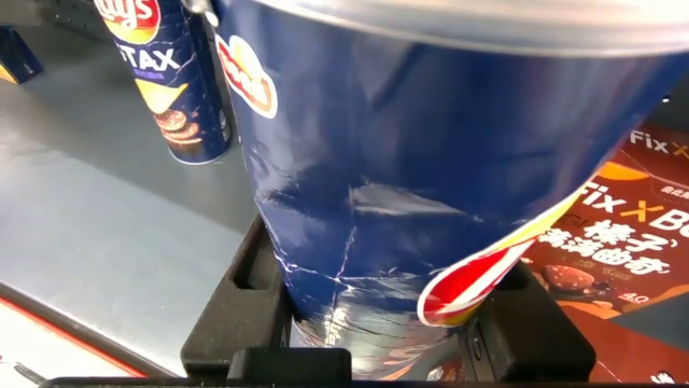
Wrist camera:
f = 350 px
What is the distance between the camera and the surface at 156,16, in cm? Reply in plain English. The range from the camera to the surface at 156,16 is 24.5 cm.
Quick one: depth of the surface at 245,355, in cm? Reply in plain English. The z-distance from the camera to the surface at 245,355 is 6.4 cm.
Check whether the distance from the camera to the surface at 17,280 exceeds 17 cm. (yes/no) Yes
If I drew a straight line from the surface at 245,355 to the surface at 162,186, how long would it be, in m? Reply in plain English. The distance from the surface at 245,355 to the surface at 162,186 is 0.323 m.
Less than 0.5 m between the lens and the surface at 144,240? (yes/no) Yes
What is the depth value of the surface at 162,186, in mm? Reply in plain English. The estimated depth of the surface at 162,186 from the camera is 343 mm.
